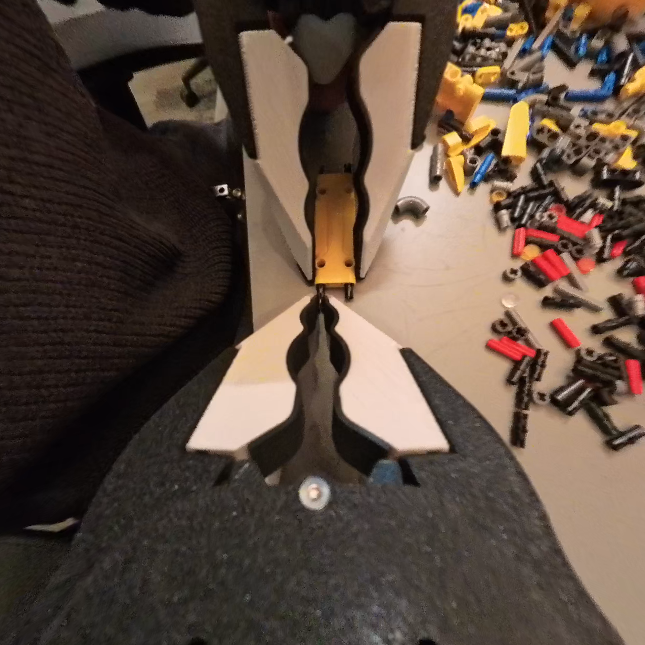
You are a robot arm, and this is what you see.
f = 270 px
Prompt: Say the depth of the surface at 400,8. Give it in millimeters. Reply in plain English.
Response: Measured from the camera, the surface at 400,8 is 99 millimeters away.

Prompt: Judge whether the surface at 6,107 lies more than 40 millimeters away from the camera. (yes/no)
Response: Yes

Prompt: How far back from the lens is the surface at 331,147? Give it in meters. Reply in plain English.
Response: From the lens, the surface at 331,147 is about 0.185 meters away.

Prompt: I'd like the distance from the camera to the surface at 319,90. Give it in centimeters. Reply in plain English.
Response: The distance from the camera to the surface at 319,90 is 14.7 centimeters.

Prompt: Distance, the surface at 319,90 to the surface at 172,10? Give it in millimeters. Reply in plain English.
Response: distance from the surface at 319,90 to the surface at 172,10 is roughly 204 millimeters

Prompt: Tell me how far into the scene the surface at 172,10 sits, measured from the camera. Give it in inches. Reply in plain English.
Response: In camera coordinates, the surface at 172,10 has a depth of 9.0 inches.

